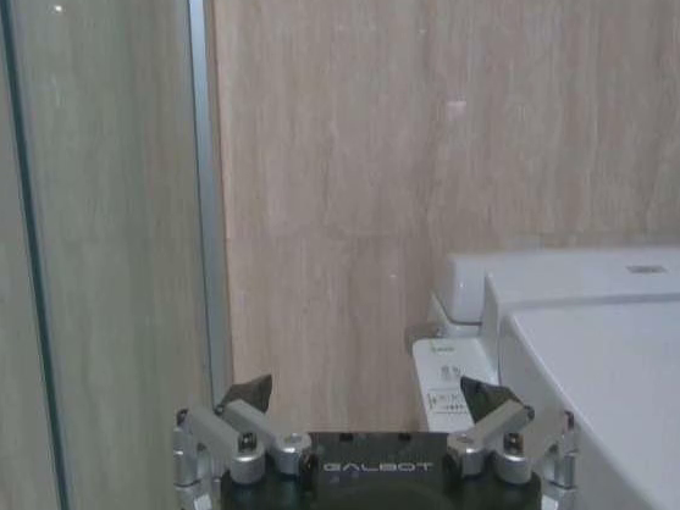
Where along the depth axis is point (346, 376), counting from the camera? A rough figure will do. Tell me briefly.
Roughly 74 cm.
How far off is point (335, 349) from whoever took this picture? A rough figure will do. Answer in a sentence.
Point (335, 349) sits about 74 cm away.
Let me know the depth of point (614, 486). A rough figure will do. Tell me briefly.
Approximately 28 cm.
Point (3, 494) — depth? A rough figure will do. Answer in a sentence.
It's 77 cm away.
